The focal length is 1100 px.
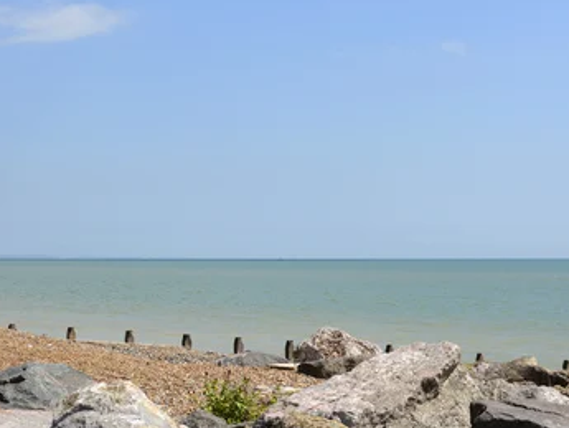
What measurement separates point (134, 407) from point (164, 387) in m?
10.4

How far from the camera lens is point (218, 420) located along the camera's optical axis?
1122 centimetres

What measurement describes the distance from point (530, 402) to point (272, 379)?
942 centimetres

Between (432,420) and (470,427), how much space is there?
1.39ft

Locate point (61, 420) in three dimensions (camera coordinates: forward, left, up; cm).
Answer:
(702, 142, -132)

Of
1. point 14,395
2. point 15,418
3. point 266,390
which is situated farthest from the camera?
point 266,390

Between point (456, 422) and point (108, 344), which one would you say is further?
point (108, 344)

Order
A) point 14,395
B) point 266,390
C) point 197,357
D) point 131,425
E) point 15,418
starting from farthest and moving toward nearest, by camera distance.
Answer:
point 197,357 > point 266,390 > point 14,395 > point 15,418 > point 131,425

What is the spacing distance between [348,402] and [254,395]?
4.39 m

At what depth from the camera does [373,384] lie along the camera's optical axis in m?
11.0

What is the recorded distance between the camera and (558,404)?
11684 mm

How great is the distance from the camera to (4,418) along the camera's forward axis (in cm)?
1053

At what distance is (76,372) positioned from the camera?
15.7 meters

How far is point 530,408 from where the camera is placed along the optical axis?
11.1 metres

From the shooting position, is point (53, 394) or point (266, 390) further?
point (266, 390)

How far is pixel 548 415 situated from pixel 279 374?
11.7 m

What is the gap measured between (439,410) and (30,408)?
464 cm

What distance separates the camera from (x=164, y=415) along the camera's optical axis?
7269 mm

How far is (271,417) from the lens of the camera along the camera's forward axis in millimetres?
9128

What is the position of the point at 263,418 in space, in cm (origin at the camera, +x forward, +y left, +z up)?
(932, 18, -174)

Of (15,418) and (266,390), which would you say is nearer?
(15,418)

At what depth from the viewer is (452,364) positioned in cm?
1141

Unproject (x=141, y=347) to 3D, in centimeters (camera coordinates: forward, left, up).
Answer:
(3191, 416, -388)
